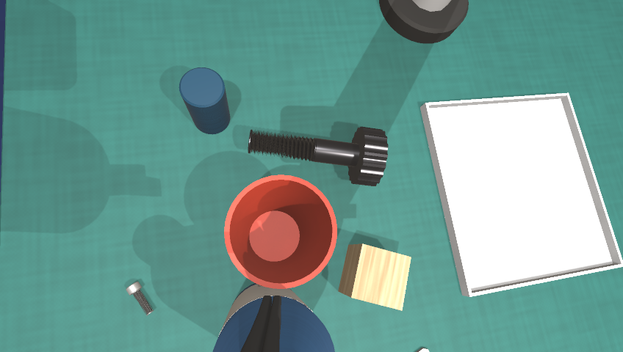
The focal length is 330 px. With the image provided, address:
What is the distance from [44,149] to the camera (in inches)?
10.17

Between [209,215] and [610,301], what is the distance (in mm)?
374

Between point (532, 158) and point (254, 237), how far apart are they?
0.915ft

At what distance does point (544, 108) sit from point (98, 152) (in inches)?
16.61

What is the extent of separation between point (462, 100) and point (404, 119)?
6.0 centimetres

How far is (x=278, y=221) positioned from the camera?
10.70 inches

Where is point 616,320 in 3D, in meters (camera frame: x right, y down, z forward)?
(0.282, 0.134, 0.307)

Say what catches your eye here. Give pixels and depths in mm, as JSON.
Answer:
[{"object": "cup", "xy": [281, 232], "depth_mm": 270}, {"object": "bottle", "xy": [293, 323], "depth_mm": 143}, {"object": "block", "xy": [375, 276], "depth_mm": 240}, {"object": "cylinder", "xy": [206, 100], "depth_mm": 229}, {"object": "bolt", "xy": [326, 151], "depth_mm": 261}, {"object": "tray", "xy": [518, 191], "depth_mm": 316}]

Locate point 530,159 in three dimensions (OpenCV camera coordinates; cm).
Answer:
(21.6, -1.6, 32.7)

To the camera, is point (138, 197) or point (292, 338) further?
point (138, 197)

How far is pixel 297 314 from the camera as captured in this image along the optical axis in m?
0.150

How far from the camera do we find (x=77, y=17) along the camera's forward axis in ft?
0.938

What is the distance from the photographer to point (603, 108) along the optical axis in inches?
14.18

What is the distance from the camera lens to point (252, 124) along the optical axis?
0.291 meters

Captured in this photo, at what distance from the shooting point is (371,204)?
29.2 cm

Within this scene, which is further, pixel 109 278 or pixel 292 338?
pixel 109 278

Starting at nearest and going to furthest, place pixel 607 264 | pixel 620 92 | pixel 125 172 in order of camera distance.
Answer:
pixel 125 172
pixel 607 264
pixel 620 92

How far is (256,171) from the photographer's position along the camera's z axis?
28.2 cm
